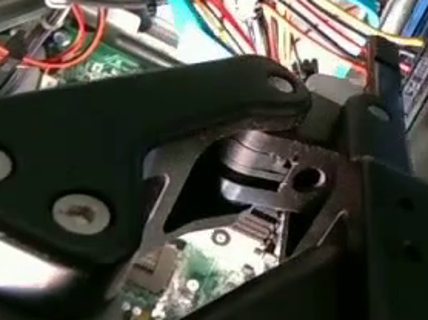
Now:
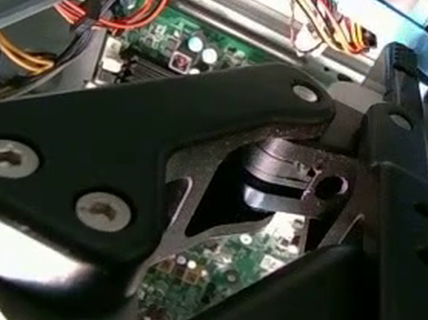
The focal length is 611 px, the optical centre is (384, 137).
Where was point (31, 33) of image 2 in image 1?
out of view
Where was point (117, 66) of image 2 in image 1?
hidden
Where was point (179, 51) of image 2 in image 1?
hidden
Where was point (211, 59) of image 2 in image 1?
hidden
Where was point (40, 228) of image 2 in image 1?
on the gripper
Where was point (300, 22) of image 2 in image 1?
hidden
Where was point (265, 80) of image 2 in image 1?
on the gripper
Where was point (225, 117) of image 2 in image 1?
on the gripper
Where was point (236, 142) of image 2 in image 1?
on the gripper
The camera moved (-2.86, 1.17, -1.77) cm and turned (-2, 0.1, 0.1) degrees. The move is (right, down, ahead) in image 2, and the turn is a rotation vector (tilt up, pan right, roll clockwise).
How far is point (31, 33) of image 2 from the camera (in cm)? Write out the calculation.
Match in image 1: out of view, so can't triangulate
Depth by eye: about 35.3 cm
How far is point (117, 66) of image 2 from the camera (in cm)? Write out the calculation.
Match in image 1: hidden, so can't triangulate
Depth by eye: about 32.8 cm
